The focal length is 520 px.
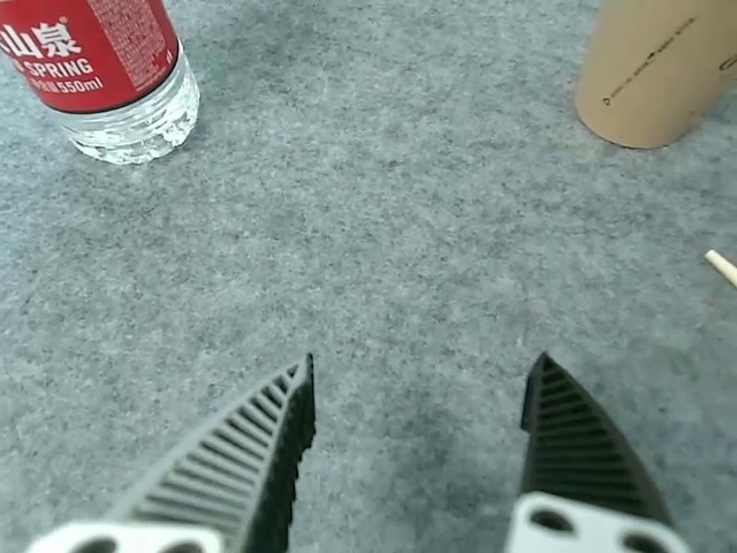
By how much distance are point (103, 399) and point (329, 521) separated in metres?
0.087

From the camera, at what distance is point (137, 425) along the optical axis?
0.172 m

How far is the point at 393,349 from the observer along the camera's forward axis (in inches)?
7.08

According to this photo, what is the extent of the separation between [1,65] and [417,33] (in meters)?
0.199

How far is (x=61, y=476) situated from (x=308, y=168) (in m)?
0.140

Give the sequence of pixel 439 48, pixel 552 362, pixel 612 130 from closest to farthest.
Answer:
pixel 552 362, pixel 612 130, pixel 439 48

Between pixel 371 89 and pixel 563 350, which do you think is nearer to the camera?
pixel 563 350

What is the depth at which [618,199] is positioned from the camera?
203mm

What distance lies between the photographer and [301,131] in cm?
22.3

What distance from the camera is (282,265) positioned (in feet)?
0.642

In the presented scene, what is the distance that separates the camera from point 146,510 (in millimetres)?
78

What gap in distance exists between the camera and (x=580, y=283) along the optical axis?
0.188 m

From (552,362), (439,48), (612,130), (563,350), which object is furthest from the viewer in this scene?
(439,48)

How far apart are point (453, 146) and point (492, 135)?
1.8cm

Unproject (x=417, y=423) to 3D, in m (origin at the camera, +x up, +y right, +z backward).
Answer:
(-0.047, 0.017, -0.169)

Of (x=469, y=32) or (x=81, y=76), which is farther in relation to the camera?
(x=469, y=32)

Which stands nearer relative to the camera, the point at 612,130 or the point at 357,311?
the point at 357,311

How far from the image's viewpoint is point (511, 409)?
170 mm

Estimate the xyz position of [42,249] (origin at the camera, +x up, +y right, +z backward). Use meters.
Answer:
(0.011, -0.126, -0.203)

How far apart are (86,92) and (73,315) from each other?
7.9 centimetres

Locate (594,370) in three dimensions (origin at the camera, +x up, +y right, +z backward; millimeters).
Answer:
(-31, 76, -174)

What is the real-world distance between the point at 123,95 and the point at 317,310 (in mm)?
105

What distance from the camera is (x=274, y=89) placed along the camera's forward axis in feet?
0.770
